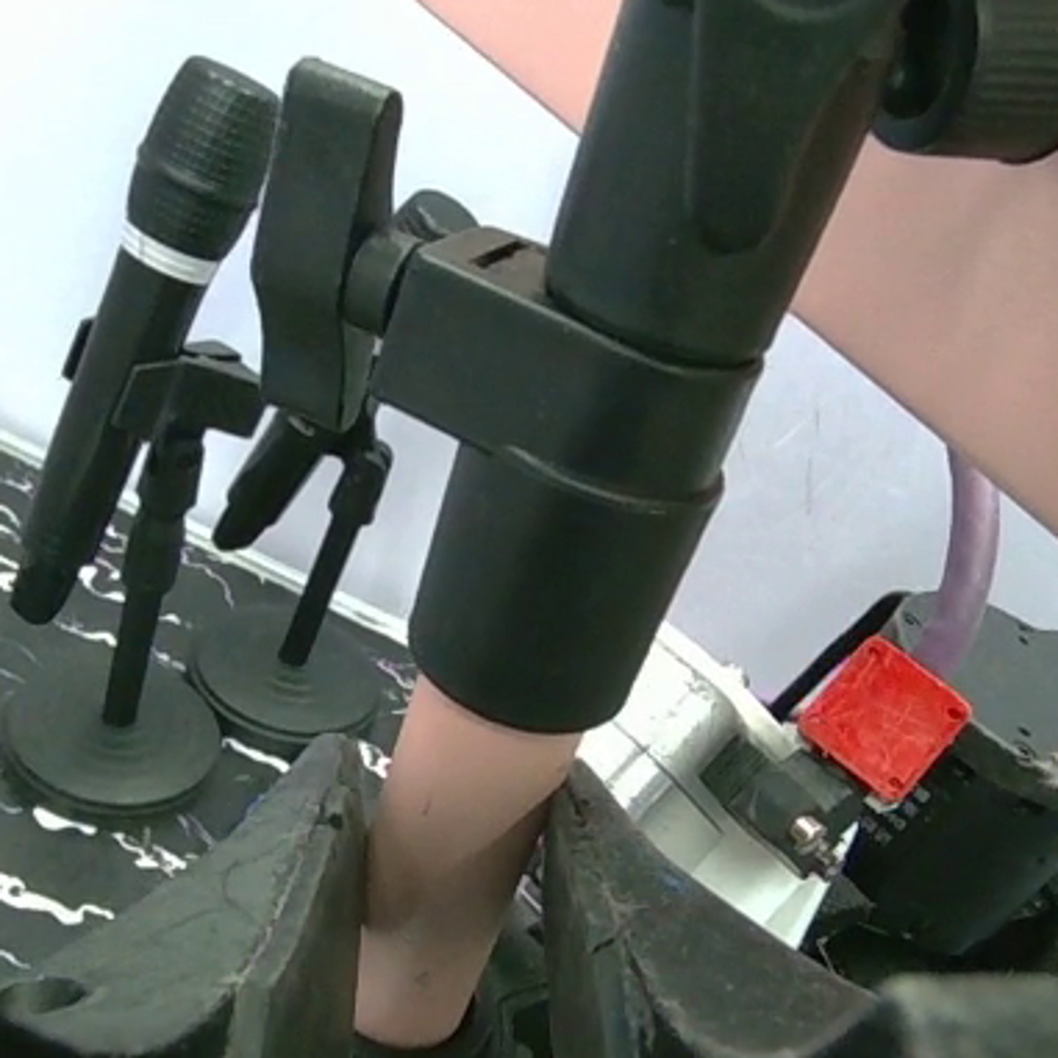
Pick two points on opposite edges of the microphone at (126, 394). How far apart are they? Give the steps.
Actual size ≈ 22.9 cm
Endpoints: (54, 616), (232, 69)
Size in pixels = sqrt((232 - 54)^2 + (616 - 69)^2) = 575 px
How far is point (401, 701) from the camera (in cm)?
72.0
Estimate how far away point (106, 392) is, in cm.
45.4
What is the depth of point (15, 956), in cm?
50.6
